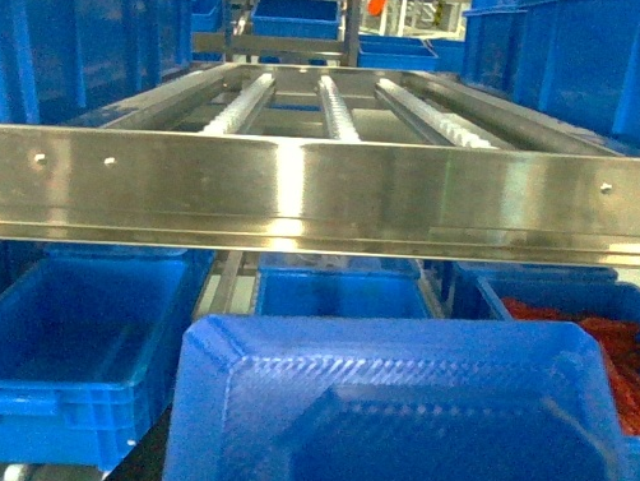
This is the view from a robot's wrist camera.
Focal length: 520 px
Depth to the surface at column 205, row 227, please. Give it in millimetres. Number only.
443
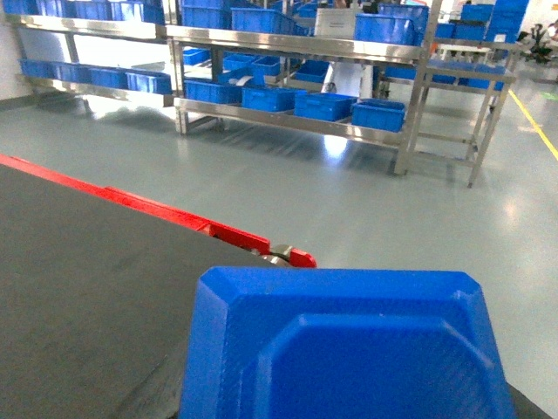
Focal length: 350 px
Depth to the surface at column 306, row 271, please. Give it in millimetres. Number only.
79
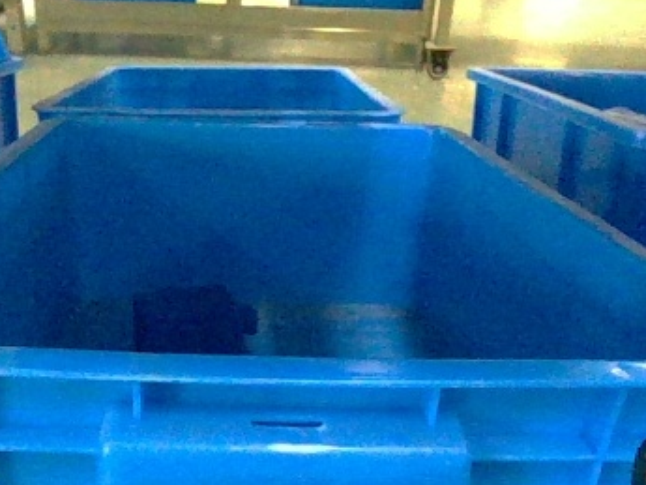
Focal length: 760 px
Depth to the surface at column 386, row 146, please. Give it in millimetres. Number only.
608
